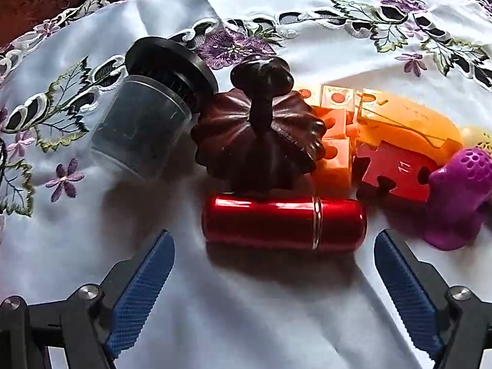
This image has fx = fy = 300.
Sweeping the red metal cylinder located at x=319, y=224 away from the grey filter cup means moving it which way in the image, left or right?
[A] right
[B] left
-> [A] right
Seen from the camera, is the motion right or left when the hand shifts sideways from where the grey filter cup is to where the red metal cylinder located at x=319, y=224 is?
[A] left
[B] right
-> [B] right
Sweeping your gaze up the frame from its lower edge, which would you notice first, the grey filter cup or the red metal cylinder located at x=319, y=224?
[A] the grey filter cup
[B] the red metal cylinder
-> [B] the red metal cylinder
